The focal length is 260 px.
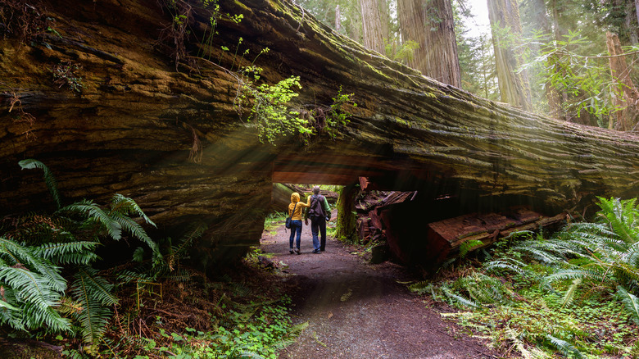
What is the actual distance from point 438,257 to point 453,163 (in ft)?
6.78

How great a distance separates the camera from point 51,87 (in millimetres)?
2111

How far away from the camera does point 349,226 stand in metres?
11.1

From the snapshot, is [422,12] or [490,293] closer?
[490,293]

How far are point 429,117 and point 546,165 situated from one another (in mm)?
3796

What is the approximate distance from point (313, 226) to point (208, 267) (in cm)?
514

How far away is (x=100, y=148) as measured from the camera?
2.63 m

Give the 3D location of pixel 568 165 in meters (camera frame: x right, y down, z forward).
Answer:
(6.12, -0.35, 6.36)

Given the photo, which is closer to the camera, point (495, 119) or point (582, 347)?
point (582, 347)

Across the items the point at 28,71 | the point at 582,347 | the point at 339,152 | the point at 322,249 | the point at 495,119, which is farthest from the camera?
the point at 322,249

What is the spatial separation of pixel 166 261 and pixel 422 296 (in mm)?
4383

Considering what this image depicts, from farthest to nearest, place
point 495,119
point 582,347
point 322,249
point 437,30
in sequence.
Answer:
point 322,249
point 437,30
point 495,119
point 582,347

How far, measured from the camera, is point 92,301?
2270 mm

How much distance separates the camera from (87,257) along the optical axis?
2.31 metres

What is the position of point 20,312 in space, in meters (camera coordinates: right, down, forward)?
(-2.06, 0.92, 1.78)

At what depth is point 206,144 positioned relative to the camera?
3.20 meters

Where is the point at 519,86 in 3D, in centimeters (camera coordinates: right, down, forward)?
(736, -342, 950)

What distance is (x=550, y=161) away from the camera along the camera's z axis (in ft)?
20.1

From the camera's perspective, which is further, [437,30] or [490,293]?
[437,30]

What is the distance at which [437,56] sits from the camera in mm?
7090

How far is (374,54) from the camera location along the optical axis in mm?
4414

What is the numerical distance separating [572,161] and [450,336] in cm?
594

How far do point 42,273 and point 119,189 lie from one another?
1058 millimetres
